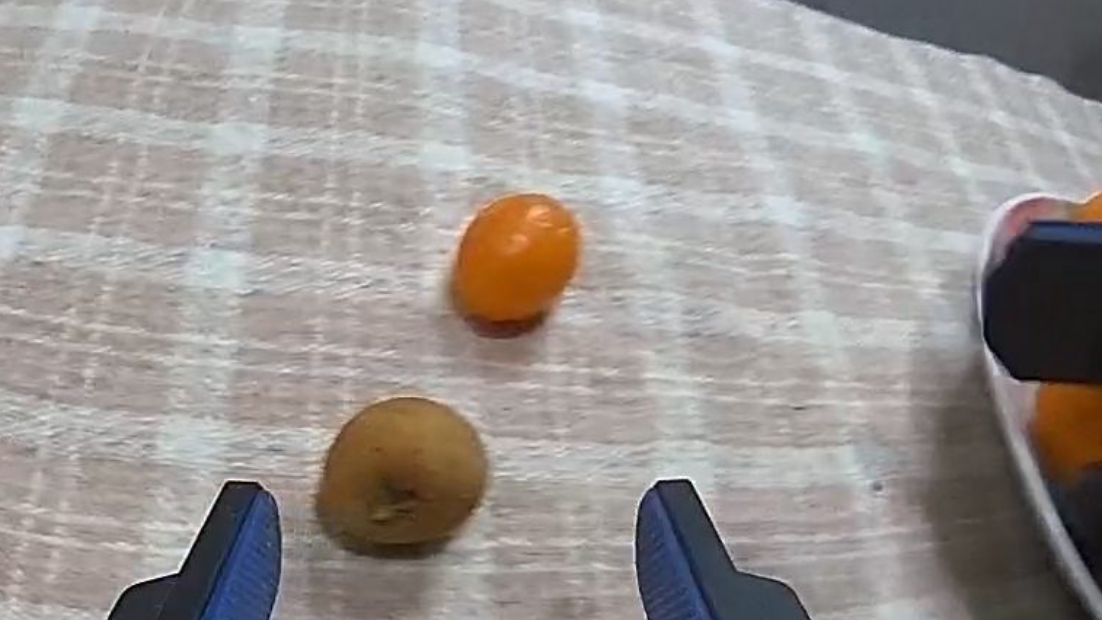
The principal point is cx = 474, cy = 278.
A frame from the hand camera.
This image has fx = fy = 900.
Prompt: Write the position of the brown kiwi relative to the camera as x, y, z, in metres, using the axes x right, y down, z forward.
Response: [-0.010, 0.032, 0.141]

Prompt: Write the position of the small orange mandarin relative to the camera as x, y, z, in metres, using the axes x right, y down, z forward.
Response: [0.010, -0.003, 0.180]

